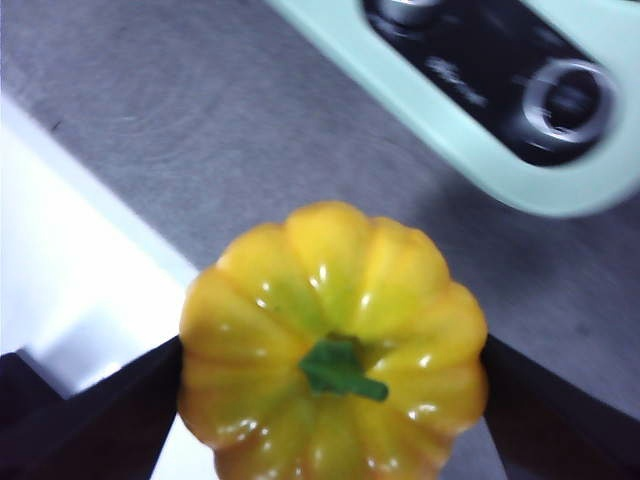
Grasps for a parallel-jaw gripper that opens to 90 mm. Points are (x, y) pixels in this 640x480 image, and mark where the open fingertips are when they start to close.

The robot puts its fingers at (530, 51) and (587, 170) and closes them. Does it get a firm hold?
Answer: Yes

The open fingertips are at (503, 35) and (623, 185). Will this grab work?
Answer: Yes

